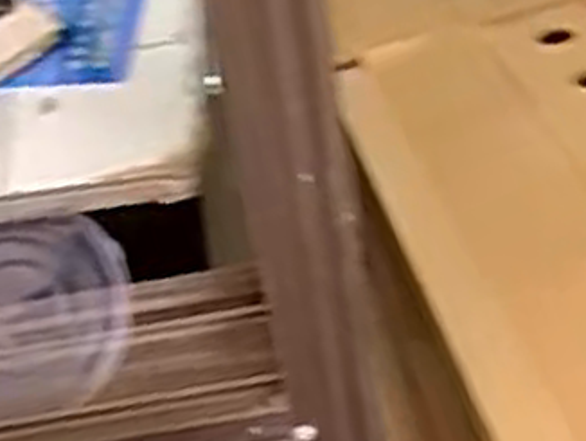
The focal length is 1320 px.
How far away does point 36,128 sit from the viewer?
2.137 ft

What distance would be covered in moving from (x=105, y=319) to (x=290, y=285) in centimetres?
11.8

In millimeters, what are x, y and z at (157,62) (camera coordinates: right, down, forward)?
(-69, -81, 669)

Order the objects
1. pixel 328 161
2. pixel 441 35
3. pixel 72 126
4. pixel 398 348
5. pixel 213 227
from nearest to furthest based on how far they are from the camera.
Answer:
pixel 328 161 → pixel 72 126 → pixel 213 227 → pixel 398 348 → pixel 441 35

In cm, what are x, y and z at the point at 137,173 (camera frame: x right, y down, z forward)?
(-7.2, -2.2, 61.3)

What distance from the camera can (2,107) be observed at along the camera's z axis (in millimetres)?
657

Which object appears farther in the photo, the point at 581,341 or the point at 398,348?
the point at 398,348

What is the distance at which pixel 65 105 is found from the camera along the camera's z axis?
0.66 meters

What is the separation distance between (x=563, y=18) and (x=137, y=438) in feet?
1.63

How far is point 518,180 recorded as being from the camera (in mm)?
814

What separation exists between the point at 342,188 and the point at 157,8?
19.9 centimetres

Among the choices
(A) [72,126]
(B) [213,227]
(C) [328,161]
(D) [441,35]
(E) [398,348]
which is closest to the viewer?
(C) [328,161]

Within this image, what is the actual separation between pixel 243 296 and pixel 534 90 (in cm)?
31.8

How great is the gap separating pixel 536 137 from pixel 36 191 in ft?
1.20

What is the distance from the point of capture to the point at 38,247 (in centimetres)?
67.2

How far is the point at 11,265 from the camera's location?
674 millimetres

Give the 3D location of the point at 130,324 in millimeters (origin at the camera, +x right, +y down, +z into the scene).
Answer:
(-84, 54, 692)

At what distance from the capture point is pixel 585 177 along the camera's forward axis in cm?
80.6

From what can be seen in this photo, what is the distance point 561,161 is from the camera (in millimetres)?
824

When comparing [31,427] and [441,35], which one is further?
[441,35]

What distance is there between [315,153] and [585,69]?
0.42 m

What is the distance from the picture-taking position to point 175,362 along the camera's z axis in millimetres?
690

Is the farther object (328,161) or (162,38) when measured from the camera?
(162,38)
